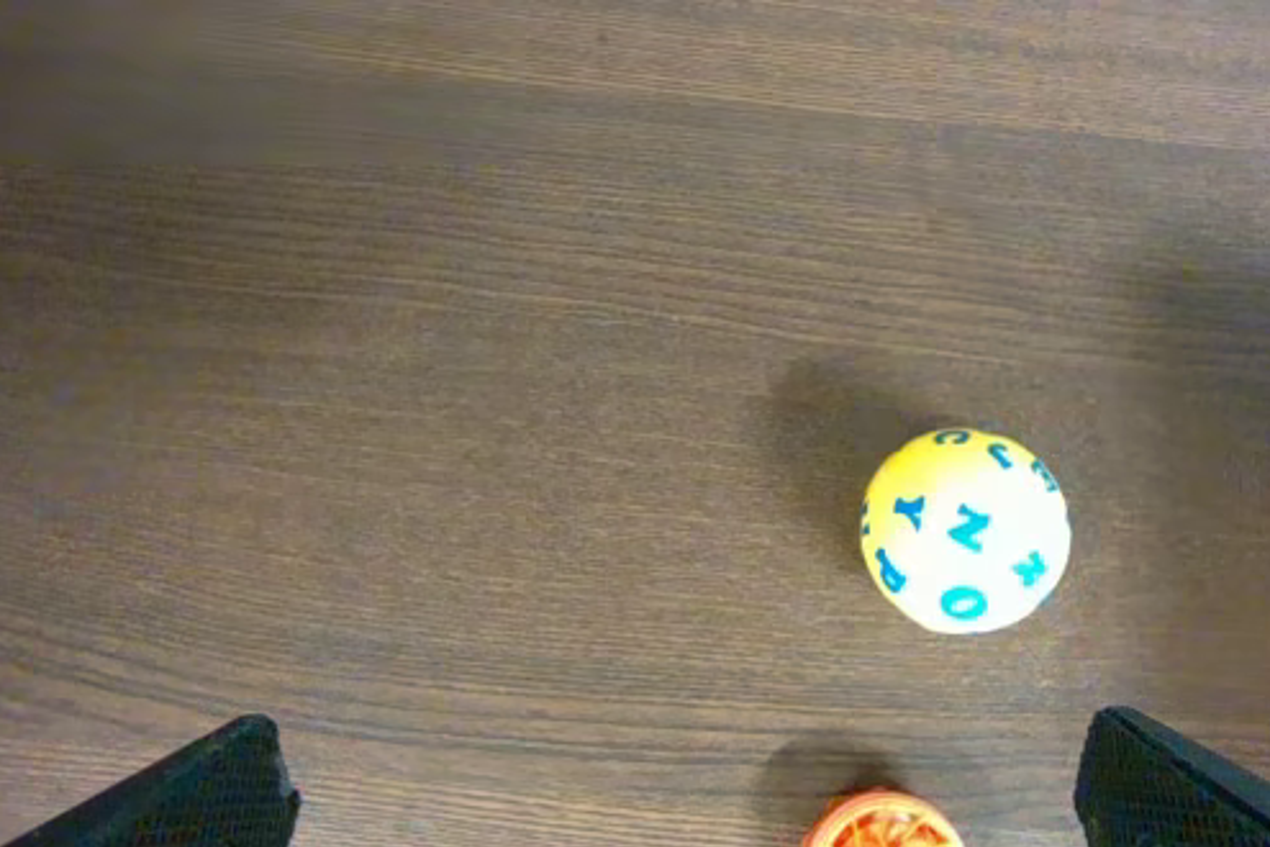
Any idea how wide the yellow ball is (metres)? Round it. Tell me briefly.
To grasp the yellow ball, the gripper must open about 0.06 m.
